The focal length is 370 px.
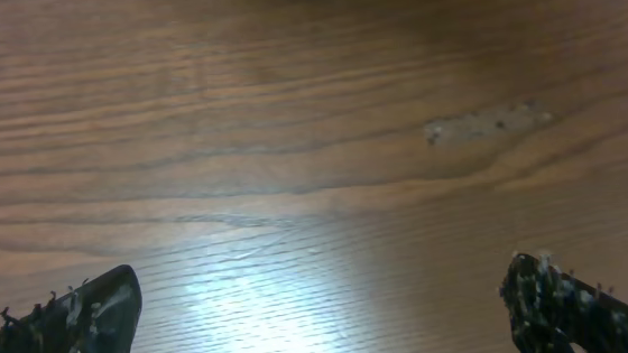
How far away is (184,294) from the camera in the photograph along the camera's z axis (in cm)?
23.3

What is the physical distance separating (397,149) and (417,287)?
9.4 centimetres

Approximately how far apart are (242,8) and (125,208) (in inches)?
5.44

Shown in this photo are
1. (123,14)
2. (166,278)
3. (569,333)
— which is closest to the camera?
(569,333)

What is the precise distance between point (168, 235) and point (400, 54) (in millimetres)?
180

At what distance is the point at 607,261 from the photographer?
0.830ft

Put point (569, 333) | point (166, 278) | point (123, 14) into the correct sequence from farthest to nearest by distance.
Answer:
point (166, 278), point (123, 14), point (569, 333)

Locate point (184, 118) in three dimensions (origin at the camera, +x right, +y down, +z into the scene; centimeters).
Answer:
(-7.6, -3.4, 21.3)

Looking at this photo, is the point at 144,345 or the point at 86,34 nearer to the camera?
the point at 86,34

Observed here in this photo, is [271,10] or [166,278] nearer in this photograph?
[271,10]

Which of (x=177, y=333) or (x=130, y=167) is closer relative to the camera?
(x=130, y=167)

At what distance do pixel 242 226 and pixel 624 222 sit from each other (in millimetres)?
257

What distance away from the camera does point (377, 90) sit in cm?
21.9

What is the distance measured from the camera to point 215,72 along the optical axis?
210 mm

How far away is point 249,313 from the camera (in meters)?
0.239

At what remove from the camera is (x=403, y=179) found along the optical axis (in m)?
0.231

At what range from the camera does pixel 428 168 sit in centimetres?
23.1

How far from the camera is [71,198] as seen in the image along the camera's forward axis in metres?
0.216

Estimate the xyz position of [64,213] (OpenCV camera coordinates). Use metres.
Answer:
(-0.150, 0.022, 0.217)

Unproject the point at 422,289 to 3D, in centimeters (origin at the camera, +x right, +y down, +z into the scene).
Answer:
(7.2, 7.6, 24.5)

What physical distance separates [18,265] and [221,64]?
17.4 centimetres

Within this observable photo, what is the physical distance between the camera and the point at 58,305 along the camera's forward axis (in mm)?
71

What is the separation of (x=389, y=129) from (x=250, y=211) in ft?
0.327
